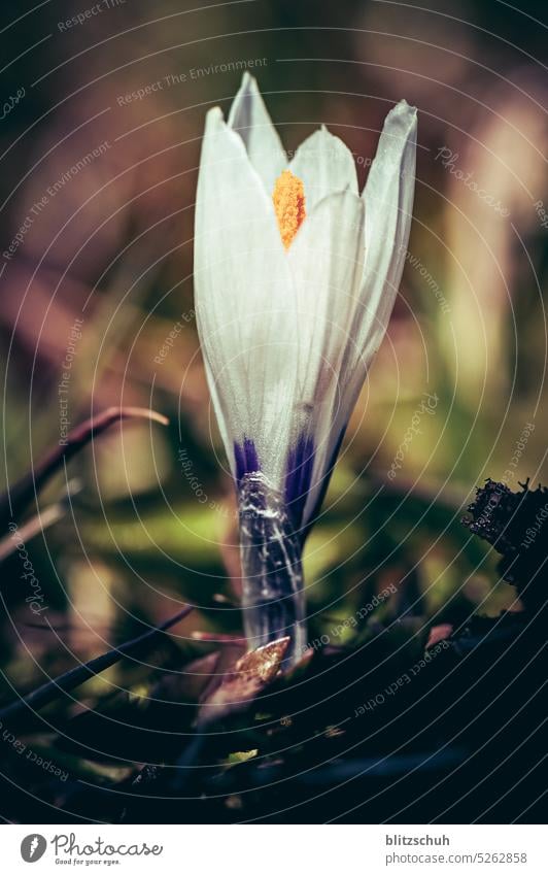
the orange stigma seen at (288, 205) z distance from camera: 15 centimetres
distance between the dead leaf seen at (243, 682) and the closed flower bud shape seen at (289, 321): 4 centimetres
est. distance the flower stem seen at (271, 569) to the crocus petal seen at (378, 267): 4 centimetres
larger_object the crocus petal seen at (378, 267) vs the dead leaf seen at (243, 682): the crocus petal
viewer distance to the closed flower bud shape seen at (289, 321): 14 centimetres
